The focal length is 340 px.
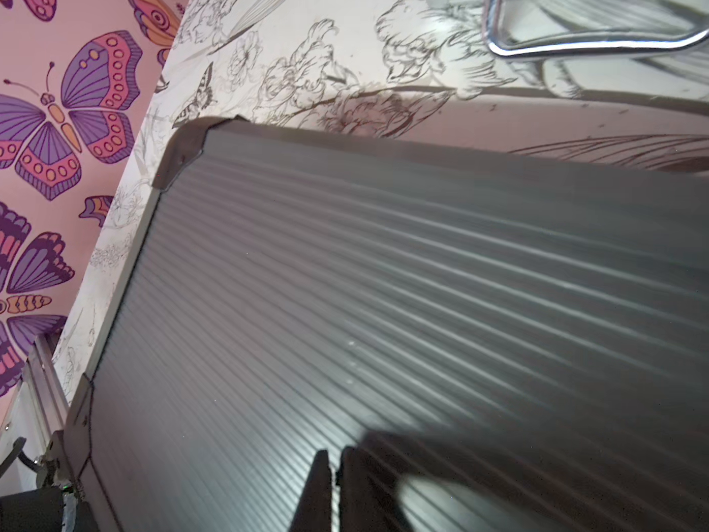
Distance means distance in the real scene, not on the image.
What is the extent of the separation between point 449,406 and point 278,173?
10.4 cm

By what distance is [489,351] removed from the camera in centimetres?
8.6

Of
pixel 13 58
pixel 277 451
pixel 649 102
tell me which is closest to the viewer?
pixel 277 451

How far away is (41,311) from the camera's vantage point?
53.5cm

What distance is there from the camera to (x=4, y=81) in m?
0.430

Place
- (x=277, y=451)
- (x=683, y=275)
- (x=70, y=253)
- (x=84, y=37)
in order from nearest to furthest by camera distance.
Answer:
1. (x=683, y=275)
2. (x=277, y=451)
3. (x=84, y=37)
4. (x=70, y=253)

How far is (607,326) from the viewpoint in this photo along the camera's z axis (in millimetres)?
76

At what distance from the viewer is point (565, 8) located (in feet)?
0.636

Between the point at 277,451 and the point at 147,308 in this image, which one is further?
the point at 147,308

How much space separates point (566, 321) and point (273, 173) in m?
0.114

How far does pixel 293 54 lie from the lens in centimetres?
32.0

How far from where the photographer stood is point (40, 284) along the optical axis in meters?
0.523

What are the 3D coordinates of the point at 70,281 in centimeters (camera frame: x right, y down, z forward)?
(-48.1, 2.4, 55.1)

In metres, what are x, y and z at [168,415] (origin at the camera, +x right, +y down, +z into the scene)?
(-0.083, 0.062, 0.147)

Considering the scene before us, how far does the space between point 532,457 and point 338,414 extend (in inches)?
2.03

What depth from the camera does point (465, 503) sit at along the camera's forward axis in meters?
0.081

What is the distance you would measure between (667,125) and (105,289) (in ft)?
1.804

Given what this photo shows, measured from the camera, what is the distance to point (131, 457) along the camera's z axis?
0.155 meters

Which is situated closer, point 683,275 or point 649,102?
point 683,275

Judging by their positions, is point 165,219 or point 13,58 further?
point 13,58

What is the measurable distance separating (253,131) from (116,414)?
0.153 metres

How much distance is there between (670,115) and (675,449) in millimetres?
152

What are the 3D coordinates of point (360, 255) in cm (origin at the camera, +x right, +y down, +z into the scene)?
(0.2, -0.3, 11.2)
